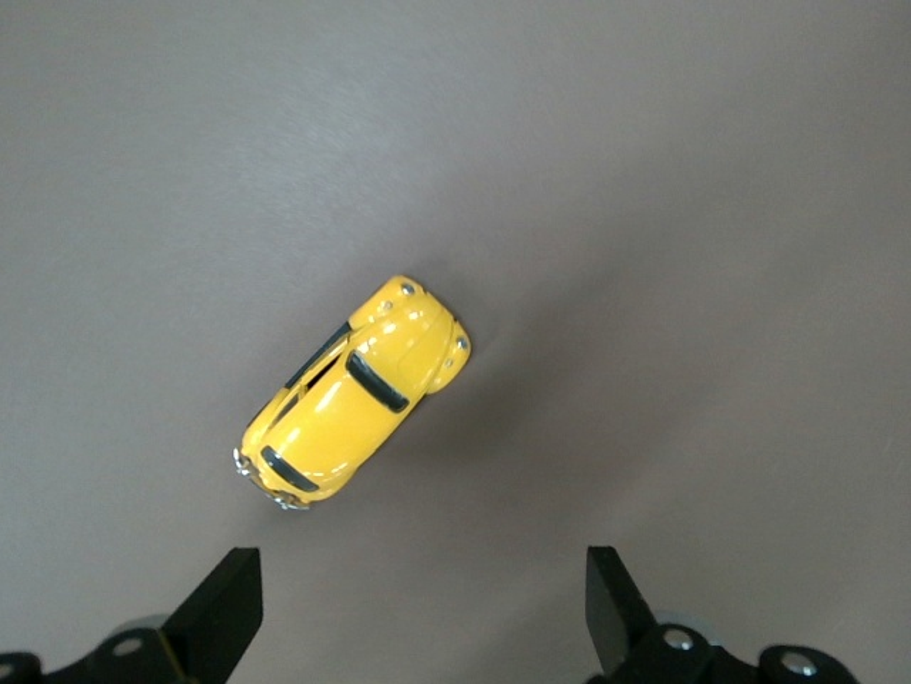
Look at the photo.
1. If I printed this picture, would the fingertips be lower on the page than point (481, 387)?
yes
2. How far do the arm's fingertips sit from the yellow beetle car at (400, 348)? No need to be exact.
roughly 8 cm
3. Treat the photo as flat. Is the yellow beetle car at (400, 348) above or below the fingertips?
above
